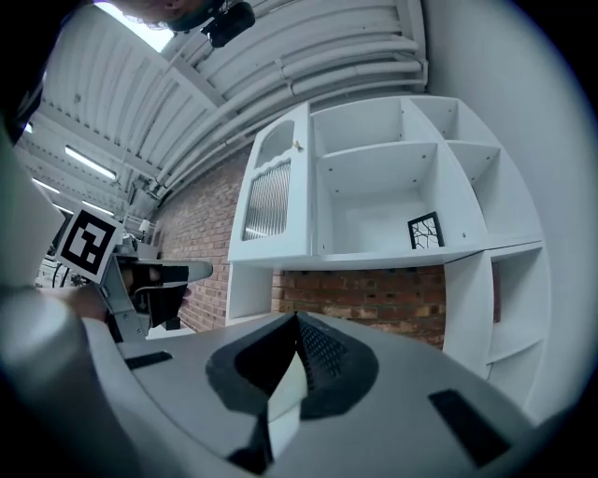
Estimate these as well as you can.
- straight-line distance the door near (273,199) to the surface at (258,257): 6.8 in.
- straight-line distance the surface at (192,258) to the surface at (230,163): 40.0 in.
- straight-line distance the surface at (358,289) to the surface at (177,260): 66.0 in.
- straight-line distance the surface at (271,115) to the surface at (318,172): 43.4 in.
- camera-nearest of the surface at (358,289) and the door near (273,199): The door near (273,199).
- deeper of the surface at (192,258) and the surface at (230,163): The surface at (230,163).
- the surface at (318,172) observed depth: 16.7 in.
- lens-to-surface at (177,260) distance: 48.1 in.
